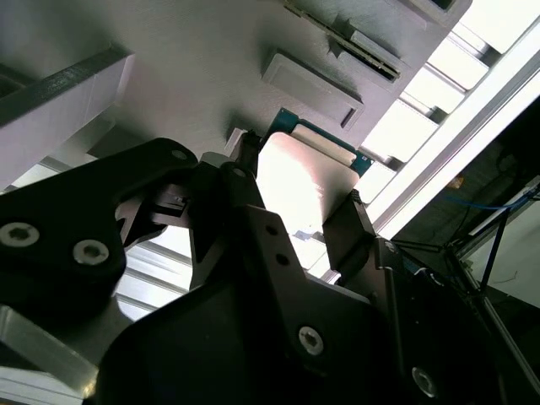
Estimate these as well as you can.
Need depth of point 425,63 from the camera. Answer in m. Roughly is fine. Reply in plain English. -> From the lens, point 425,63 is about 0.19 m away.
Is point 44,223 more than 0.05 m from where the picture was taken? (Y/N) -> Y
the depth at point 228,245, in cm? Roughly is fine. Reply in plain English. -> The distance from the camera to point 228,245 is 9 cm.
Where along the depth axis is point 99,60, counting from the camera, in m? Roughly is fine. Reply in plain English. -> Point 99,60 is at a depth of 0.17 m.
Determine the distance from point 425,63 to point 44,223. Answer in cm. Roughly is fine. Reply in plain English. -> The actual distance between point 425,63 and point 44,223 is close to 20 cm.
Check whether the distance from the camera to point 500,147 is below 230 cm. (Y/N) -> Y
